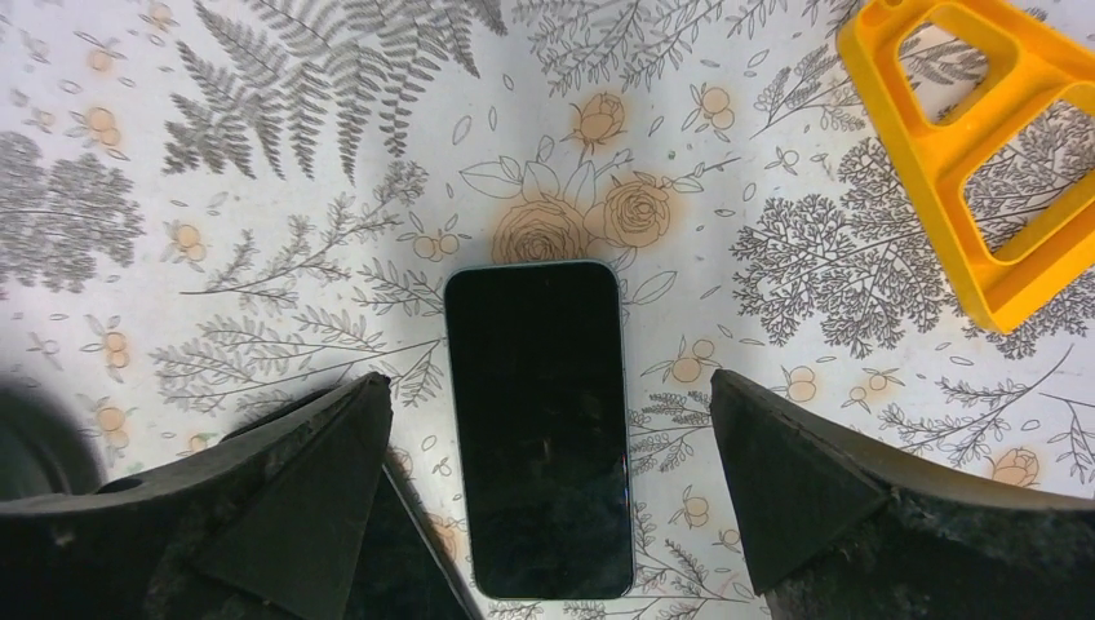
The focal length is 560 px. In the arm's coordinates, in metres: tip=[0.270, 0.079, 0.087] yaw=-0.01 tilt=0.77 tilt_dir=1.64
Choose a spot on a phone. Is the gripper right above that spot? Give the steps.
Phone: at (530, 313)
Spot straight below the gripper: (567, 341)
Offset right in the image: about -0.015 m
Offset up in the image: about 0.011 m
Image right, in the arm's axes = (cos(yaw), sin(yaw)) = (cos(-0.01), sin(-0.01)) = (1.000, -0.010)
Image up, in the arm's axes = (-sin(yaw), cos(yaw)) = (0.010, 1.000)
Move = offset right * image right + offset up * image up = -0.015 * (1.000, -0.010) + 0.011 * (0.010, 1.000) = (-0.015, 0.011) m
New position = tip + move = (0.270, 0.079) + (-0.015, 0.011) = (0.255, 0.090) m
Distance to move = sqrt((-0.015)^2 + 0.011^2) = 0.019 m
Lined up (within 0.02 m)? 0.019 < 0.02, so yes
